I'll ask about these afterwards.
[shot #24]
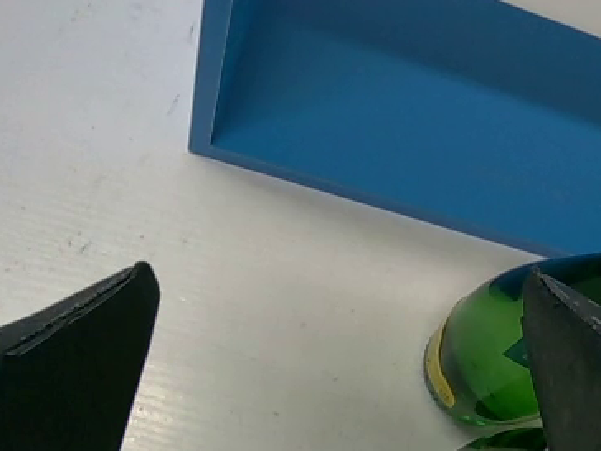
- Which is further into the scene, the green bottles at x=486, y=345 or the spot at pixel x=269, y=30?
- The spot at pixel x=269, y=30
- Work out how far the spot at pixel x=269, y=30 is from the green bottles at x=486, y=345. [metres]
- 0.247 metres
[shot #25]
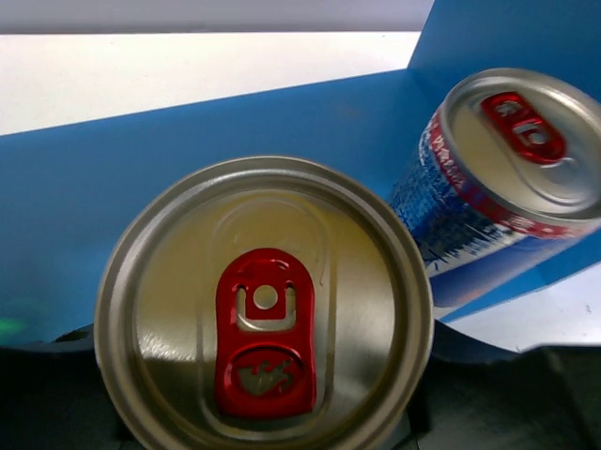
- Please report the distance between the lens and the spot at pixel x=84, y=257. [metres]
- 0.206 metres
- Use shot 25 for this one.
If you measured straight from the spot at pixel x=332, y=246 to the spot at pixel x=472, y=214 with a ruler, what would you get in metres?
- 0.039 metres
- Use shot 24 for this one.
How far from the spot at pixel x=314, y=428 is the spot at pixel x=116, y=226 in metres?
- 0.147 metres
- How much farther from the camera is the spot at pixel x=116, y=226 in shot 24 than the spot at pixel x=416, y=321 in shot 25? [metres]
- 0.278 metres
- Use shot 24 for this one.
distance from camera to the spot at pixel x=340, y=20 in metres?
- 0.434 metres
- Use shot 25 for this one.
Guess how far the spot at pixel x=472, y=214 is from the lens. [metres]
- 0.092 metres
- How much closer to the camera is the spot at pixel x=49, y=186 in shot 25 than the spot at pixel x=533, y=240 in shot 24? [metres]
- 0.167 metres
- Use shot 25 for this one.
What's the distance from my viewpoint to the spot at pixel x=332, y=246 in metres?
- 0.081 metres
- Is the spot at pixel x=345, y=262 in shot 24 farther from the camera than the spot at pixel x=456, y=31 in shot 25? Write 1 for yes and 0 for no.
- 1
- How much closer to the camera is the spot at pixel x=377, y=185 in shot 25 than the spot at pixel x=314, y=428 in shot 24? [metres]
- 0.079 metres
